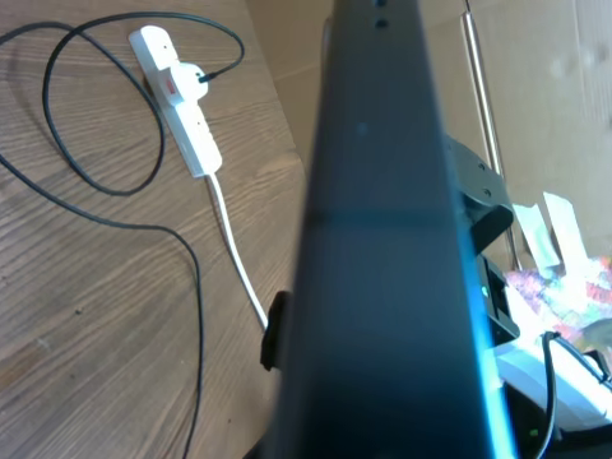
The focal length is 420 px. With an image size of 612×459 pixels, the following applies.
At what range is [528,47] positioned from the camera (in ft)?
2.647

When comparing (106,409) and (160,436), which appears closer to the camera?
(106,409)

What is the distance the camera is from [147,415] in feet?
1.487

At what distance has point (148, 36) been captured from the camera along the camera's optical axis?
0.551 meters

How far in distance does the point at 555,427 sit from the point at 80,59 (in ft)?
2.085

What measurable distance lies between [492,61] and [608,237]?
19.29 inches

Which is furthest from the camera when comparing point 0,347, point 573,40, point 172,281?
point 573,40

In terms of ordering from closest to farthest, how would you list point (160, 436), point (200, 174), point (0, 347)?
point (0, 347), point (160, 436), point (200, 174)

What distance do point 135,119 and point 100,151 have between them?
81 millimetres

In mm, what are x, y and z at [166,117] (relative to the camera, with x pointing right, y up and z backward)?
(-191, 153, -583)

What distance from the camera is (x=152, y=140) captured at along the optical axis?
0.555 metres

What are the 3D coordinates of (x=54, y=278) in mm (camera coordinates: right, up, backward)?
(-229, -45, -393)

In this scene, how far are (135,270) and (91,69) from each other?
0.769ft

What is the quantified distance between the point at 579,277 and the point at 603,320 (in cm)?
14.2

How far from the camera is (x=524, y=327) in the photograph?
1.053 ft

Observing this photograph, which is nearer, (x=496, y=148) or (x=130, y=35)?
(x=130, y=35)

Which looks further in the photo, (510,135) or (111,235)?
(510,135)

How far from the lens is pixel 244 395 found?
0.614m

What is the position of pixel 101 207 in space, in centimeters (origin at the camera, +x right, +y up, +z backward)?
(-21.8, 2.4, -45.8)

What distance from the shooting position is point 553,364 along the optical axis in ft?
1.125

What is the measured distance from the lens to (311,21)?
2.986 ft

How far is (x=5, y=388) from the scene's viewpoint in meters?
0.337

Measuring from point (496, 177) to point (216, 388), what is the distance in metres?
0.460
